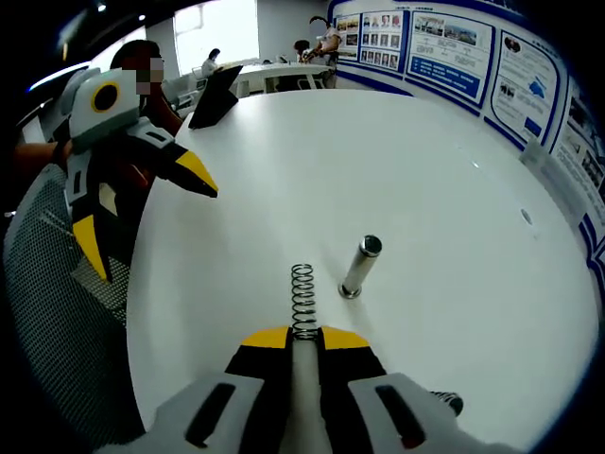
depth order pixel (x=335, y=113) vs the pin at (x=359, y=268) - farther = pixel (x=335, y=113)
farther object (pixel (x=251, y=231) | pixel (x=331, y=114)) = pixel (x=331, y=114)
which nearer pixel (x=417, y=281) vs pixel (x=303, y=122) = pixel (x=417, y=281)
lens-to-pixel (x=293, y=307) distance (cm) = 13.2
pixel (x=206, y=348) distance from viewpoint (cm) = 11.0
